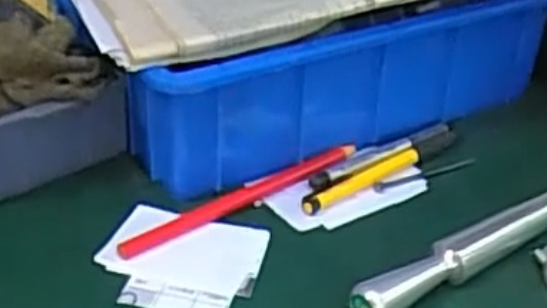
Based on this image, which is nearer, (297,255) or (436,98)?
(297,255)

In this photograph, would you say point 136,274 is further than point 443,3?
No

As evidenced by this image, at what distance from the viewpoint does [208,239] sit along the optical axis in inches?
18.89

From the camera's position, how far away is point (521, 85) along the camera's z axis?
61.3 centimetres

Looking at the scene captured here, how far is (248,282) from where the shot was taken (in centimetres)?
45.6

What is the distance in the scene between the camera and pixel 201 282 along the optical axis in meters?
0.449

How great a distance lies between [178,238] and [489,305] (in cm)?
16.5

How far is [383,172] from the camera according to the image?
533 mm

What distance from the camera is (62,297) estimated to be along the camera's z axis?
449 mm

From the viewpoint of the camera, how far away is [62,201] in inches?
19.88

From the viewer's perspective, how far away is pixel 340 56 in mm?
508

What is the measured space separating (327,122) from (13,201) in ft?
0.631

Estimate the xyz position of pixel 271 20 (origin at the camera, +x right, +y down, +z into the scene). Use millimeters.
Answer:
(-1, -68, 466)

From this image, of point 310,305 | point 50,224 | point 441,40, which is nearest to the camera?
point 310,305

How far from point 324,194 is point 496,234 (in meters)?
0.097

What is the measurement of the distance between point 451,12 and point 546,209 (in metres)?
0.128

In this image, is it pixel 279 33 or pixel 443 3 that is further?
pixel 443 3

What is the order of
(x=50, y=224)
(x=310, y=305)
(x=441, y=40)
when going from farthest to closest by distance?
(x=441, y=40) > (x=50, y=224) > (x=310, y=305)

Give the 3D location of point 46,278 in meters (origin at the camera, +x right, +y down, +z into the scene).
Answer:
(-0.117, 0.064, 0.461)

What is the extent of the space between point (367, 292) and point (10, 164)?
0.698 ft

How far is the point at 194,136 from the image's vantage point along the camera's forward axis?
49.1 centimetres

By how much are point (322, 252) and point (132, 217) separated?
10.5 centimetres

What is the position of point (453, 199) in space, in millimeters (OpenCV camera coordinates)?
(107, 27, 536)
